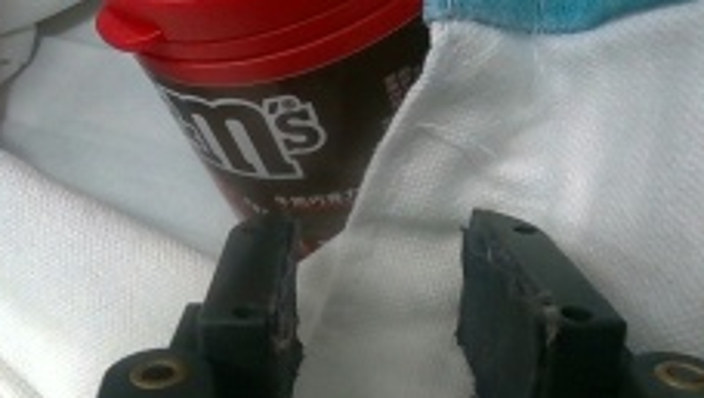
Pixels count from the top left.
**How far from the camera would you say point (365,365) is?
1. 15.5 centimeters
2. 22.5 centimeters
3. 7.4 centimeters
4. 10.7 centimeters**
4

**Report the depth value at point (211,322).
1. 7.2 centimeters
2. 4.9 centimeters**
1

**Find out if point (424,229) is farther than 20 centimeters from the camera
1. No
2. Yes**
1

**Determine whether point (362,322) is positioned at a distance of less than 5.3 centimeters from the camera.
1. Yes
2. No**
2

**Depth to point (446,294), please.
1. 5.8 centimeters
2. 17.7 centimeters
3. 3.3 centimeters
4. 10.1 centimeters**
4

